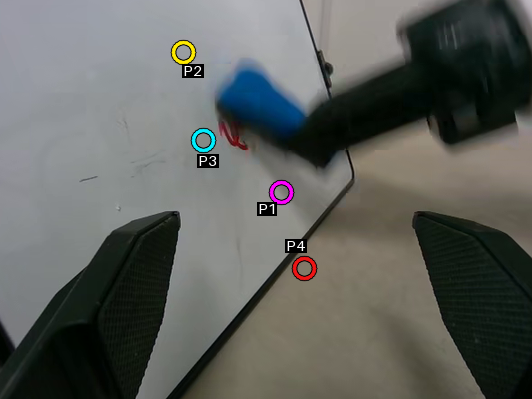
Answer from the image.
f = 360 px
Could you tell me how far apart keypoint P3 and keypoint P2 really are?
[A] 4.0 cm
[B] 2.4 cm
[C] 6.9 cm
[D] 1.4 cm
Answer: [A] 4.0 cm
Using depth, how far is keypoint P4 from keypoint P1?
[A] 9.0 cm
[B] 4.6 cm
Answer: [B] 4.6 cm
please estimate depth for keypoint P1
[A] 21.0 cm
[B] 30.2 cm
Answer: [A] 21.0 cm
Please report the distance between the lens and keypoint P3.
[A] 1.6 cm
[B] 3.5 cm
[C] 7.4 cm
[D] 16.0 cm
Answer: [D] 16.0 cm
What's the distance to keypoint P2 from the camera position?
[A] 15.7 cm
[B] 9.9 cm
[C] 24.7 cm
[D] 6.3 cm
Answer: [A] 15.7 cm
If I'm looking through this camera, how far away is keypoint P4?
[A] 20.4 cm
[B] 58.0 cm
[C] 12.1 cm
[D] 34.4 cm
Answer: [A] 20.4 cm
